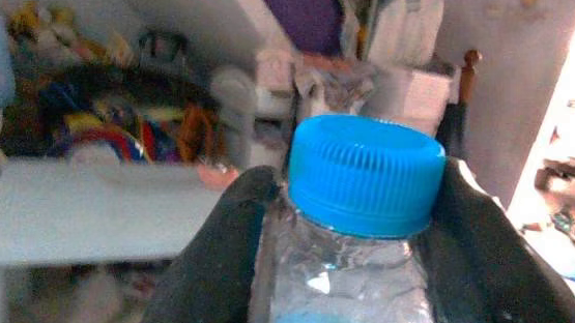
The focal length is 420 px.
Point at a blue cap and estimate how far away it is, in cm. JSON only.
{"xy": [367, 176], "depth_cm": 7.2}
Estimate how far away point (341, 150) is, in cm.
7.1
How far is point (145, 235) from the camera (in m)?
0.945
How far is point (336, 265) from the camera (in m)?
0.085
